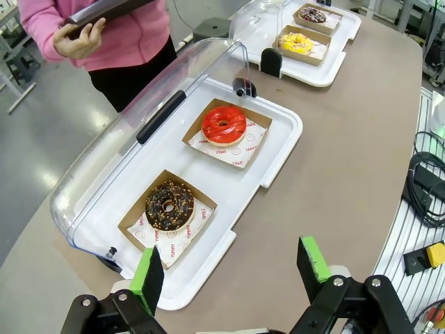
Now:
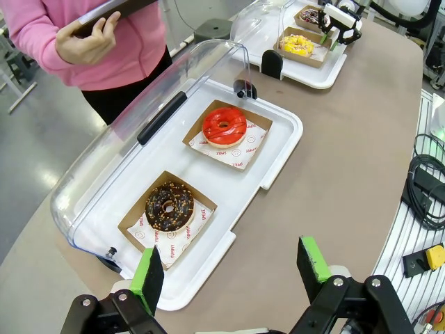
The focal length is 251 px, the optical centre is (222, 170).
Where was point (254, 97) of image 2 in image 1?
[254, 96]
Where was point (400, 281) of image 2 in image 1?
[401, 279]
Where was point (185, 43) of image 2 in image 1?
[184, 42]
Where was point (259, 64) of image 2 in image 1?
[258, 62]
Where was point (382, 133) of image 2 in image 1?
[382, 130]
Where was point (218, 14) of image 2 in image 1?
[217, 14]
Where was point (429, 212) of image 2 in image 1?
[429, 210]
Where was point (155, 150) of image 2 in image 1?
[154, 149]
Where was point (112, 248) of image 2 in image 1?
[112, 248]
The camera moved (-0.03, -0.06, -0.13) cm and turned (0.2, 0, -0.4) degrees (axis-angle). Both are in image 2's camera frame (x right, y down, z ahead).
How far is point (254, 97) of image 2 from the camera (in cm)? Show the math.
Match in image 1: (254, 96)
Lens distortion: small
Without the rotation = (254, 96) rotated by (-0.2, 0, 0.4) degrees = (254, 97)
Disparity in x = 254 - 254 = 0 px, too small to triangulate
Depth by eye: about 53.2 cm
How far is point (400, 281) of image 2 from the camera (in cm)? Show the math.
Match in image 1: (401, 279)
Lens distortion: too large to triangulate
Depth by eye: about 47.3 cm
